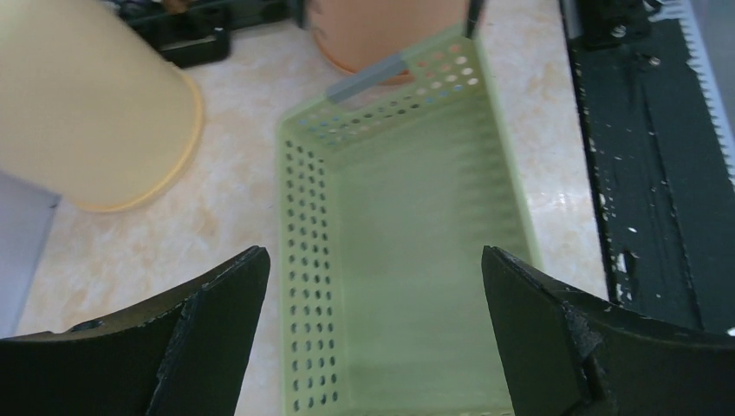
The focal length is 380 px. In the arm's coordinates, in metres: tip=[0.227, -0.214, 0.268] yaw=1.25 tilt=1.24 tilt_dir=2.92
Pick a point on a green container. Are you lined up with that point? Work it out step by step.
Green container: pixel (399, 181)
Where the gripper would land if it went straight down: (432, 307)
Offset right in the image ≈ -0.027 m
Offset up in the image ≈ 0.126 m
Image right, in the arm's axes = (cos(yaw), sin(yaw)) = (cos(1.25), sin(1.25)) = (0.315, 0.949)
Image up, in the arm's axes = (-sin(yaw), cos(yaw)) = (-0.949, 0.315)
Move = offset right * image right + offset up * image up = -0.027 * (0.315, 0.949) + 0.126 * (-0.949, 0.315) = (-0.128, 0.014) m
Target = tip + move = (0.227, -0.214) + (-0.128, 0.014) = (0.099, -0.200) m
Distance to move = sqrt((-0.128)^2 + 0.014^2) = 0.129 m
Lined up (within 0.02 m)? 0.129 >= 0.02, so no
